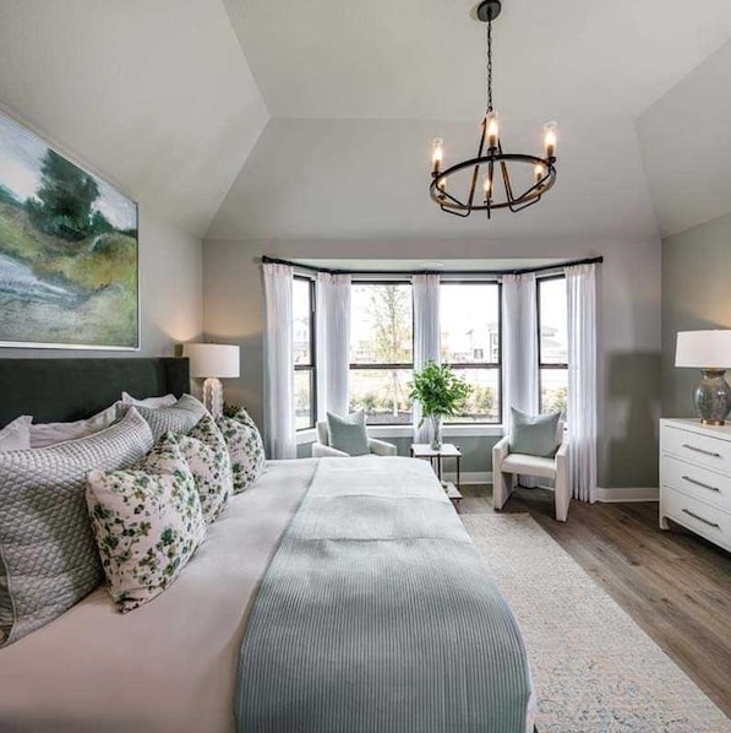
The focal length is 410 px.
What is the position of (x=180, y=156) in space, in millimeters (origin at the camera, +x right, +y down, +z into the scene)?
(-1268, -1447, 2825)

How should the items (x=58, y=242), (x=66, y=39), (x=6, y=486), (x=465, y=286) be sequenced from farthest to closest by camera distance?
(x=465, y=286) → (x=58, y=242) → (x=66, y=39) → (x=6, y=486)

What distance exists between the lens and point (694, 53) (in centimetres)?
236

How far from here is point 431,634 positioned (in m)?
1.13

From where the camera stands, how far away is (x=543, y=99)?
9.26 ft

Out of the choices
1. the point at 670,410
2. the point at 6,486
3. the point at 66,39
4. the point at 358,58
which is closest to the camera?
the point at 6,486

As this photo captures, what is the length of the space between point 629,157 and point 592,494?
3.04 m

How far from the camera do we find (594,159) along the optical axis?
10.8 feet

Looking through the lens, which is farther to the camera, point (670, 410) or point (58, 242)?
point (670, 410)

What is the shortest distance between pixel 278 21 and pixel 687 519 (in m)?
4.26

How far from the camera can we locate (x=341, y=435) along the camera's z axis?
3947mm

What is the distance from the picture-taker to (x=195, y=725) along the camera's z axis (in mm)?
1026

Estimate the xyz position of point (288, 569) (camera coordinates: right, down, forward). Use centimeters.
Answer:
(-26, 69, 141)

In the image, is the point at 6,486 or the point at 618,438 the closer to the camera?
the point at 6,486

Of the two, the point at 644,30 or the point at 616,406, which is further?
the point at 616,406

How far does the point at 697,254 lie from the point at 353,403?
354 cm

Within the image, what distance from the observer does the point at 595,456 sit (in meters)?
3.95

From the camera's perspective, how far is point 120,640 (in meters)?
1.14

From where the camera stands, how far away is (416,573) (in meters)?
1.37

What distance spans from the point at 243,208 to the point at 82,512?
307 cm

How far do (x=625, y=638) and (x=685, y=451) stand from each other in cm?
169

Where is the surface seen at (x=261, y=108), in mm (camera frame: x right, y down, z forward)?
(-745, -1856, 2933)

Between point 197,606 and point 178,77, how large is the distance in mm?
2593
